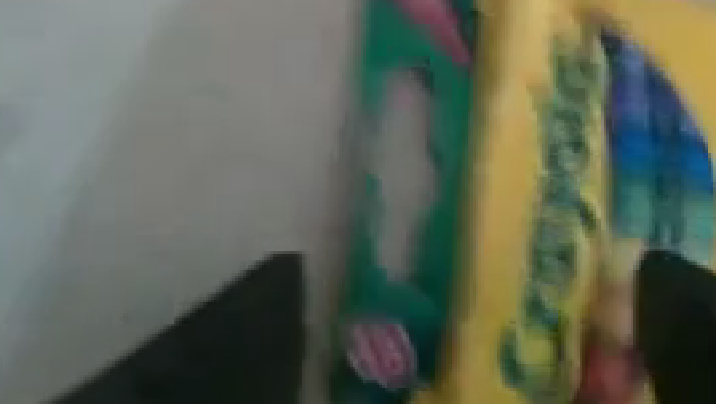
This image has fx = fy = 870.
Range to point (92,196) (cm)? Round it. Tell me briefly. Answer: Point (92,196) sits about 12 centimeters away.
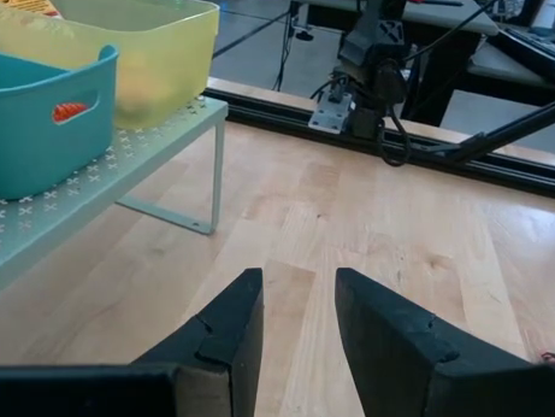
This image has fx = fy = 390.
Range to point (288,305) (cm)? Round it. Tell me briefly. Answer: Point (288,305) sits about 34 centimeters away.
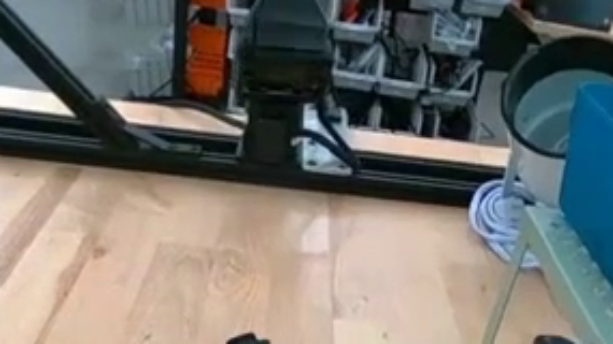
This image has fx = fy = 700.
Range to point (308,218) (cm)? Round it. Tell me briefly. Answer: Point (308,218) sits about 64 centimeters away.
